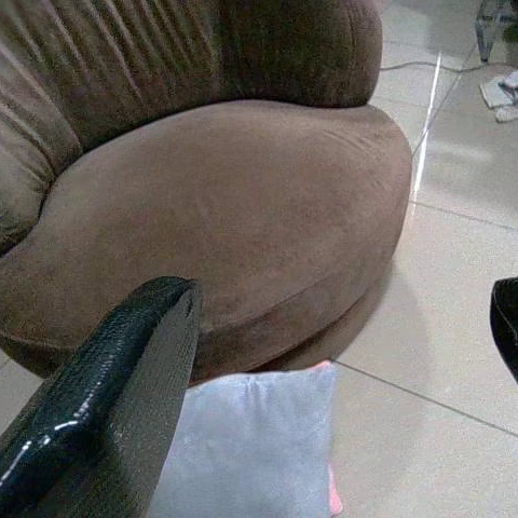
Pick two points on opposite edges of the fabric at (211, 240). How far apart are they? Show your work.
True size ≈ 55.9 cm
Edge pixels: (29, 233), (393, 248)
Size in pixels = √((393 − 29)² + (248 − 233)²) = 364 px
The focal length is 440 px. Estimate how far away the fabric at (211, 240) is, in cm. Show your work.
Distance = focal length × true size / size in pixels = 440 × 55.9 / 364 = 67.6 cm
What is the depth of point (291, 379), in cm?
51.0
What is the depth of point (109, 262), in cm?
57.4
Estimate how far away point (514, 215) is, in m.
1.138
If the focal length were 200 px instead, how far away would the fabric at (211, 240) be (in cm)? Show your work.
Distance = focal length × true size / size in pixels = 200 × 55.9 / 364 = 30.7 cm
